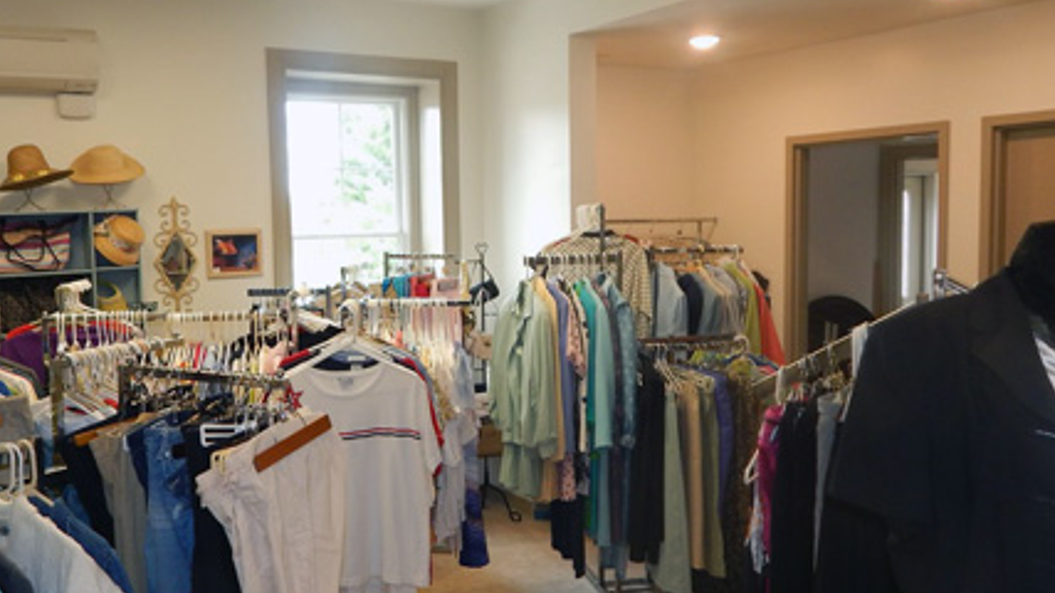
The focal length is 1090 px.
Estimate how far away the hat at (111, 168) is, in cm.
529.3
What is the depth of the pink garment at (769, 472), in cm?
240.2
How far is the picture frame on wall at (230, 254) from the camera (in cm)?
584.0
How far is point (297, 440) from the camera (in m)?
2.521
